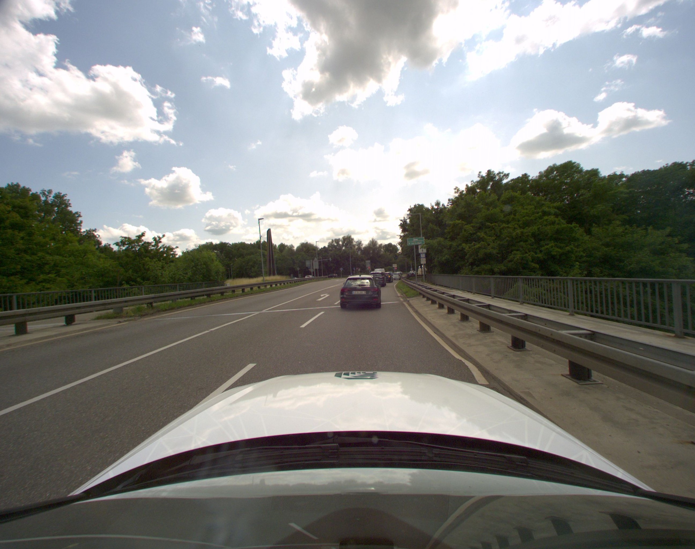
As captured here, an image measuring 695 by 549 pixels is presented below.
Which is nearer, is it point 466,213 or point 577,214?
point 466,213

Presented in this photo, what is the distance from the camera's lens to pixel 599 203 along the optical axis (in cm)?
3363

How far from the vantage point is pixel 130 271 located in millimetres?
21292

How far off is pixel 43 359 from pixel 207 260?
1575 centimetres

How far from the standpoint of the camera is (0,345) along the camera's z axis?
18.9 ft

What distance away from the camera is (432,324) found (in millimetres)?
7335

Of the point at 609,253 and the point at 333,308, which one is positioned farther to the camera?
the point at 609,253

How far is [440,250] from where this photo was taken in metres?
26.1

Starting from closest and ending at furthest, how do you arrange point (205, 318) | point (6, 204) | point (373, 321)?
point (373, 321)
point (205, 318)
point (6, 204)

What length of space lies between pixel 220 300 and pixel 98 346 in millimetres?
9290

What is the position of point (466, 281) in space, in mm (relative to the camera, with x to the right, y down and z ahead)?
(6621, 456, 15026)

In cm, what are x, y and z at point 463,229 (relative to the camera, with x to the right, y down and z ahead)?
(1064, -410, 2487)

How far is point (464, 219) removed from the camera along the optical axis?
29.1 metres

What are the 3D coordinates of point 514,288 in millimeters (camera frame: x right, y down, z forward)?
(5985, 565, 9587)

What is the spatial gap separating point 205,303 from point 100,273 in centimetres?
1103

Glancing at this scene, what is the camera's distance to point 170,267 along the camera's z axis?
814 inches

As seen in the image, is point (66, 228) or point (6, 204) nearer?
point (6, 204)

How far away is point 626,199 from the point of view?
1557 inches

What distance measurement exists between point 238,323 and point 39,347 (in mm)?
4177

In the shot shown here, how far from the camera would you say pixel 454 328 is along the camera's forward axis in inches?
254

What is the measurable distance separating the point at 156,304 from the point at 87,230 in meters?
90.9

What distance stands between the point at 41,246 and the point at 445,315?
18.3 metres

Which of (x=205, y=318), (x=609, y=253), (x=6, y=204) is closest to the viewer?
(x=205, y=318)
